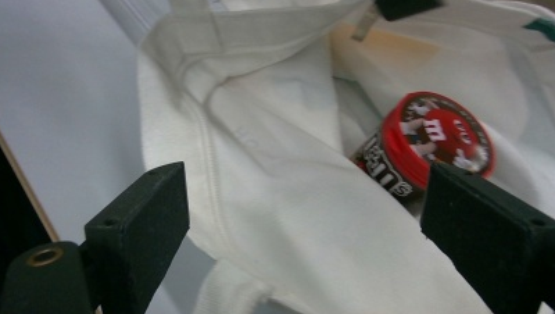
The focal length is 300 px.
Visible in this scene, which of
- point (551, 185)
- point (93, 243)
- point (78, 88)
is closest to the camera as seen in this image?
point (93, 243)

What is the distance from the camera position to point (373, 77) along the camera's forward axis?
24.2cm

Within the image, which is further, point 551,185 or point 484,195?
point 551,185

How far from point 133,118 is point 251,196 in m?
0.109

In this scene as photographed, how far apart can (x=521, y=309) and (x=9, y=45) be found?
31.3 cm

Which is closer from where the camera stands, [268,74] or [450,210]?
[450,210]

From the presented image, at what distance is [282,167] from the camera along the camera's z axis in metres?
0.181

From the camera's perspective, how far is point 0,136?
186 millimetres

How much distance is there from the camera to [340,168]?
7.17 inches

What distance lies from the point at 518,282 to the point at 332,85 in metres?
0.186

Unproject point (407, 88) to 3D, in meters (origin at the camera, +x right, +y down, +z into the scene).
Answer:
(0.103, -0.055, 0.239)

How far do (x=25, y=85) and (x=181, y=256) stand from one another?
16.1cm

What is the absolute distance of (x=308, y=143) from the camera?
0.632 ft

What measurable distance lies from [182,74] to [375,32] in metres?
0.150

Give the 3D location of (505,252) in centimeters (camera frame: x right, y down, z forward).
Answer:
(5.2, 2.2, 6.8)

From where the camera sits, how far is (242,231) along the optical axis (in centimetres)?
16.5

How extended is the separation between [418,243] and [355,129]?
0.111 meters

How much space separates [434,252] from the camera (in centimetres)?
16.3

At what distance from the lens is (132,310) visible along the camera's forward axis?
0.067 metres

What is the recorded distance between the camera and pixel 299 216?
16.7 centimetres

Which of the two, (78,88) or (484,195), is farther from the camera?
(78,88)

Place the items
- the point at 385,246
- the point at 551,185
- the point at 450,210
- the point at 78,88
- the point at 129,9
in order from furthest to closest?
the point at 129,9 → the point at 78,88 → the point at 551,185 → the point at 385,246 → the point at 450,210

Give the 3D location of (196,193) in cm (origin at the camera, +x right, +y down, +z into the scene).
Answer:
(-4.5, 2.0, 16.7)
